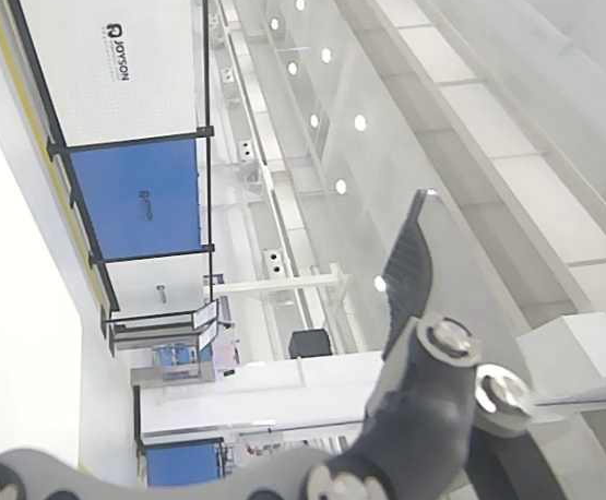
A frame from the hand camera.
**Is the point at (254, 102) nearer to the camera than the point at (538, 10), or the other way round? Reply in plain English.**
Pretty sure it's the point at (538, 10).

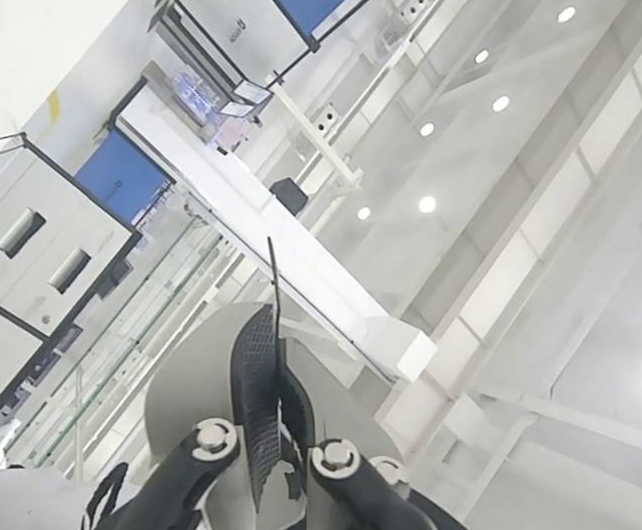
**Is the point at (197, 346) nearer to the camera than the point at (575, 239), or the other way round? Reply in plain English.**
Pretty sure it's the point at (197, 346).

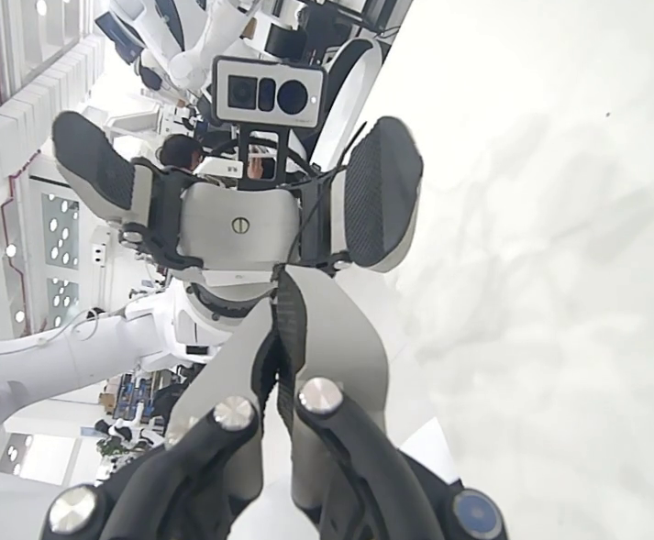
**Is the point at (252, 463) nearer to the camera than the bare tabletop seen at (609, 117), or the other way round? Reply in plain English.**
Pretty sure it's the point at (252, 463).

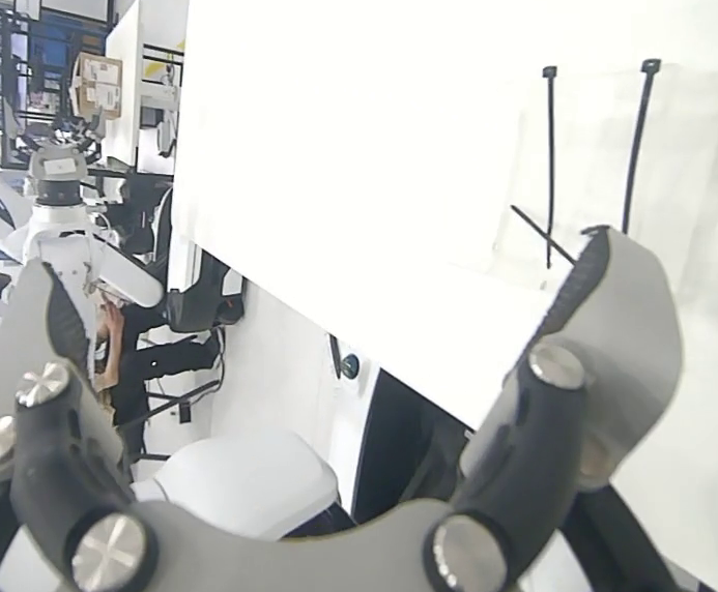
**Is the point at (208, 493) nearer to the camera than the point at (45, 194), or the other way round? Reply in plain English.**
Pretty sure it's the point at (208, 493).

